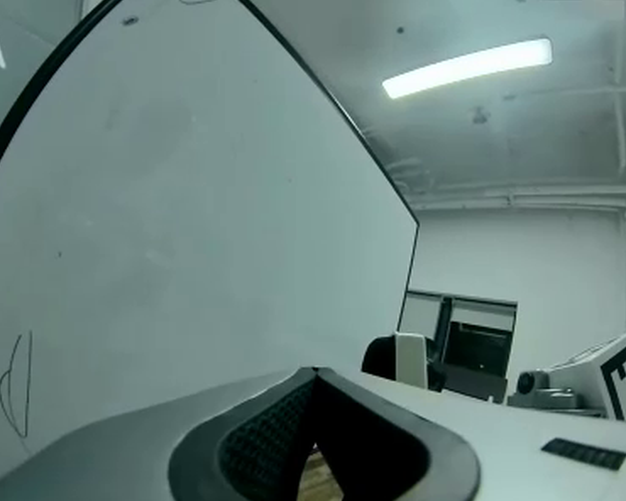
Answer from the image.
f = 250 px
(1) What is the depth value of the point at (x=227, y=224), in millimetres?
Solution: 383mm
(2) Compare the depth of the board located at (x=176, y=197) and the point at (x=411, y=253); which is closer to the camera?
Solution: the board located at (x=176, y=197)
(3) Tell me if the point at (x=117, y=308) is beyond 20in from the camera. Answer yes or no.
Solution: no
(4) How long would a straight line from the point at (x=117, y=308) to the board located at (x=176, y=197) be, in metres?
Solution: 0.163m
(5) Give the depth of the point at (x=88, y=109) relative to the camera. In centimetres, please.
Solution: 21.5cm
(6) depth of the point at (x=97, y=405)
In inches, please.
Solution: 9.5in
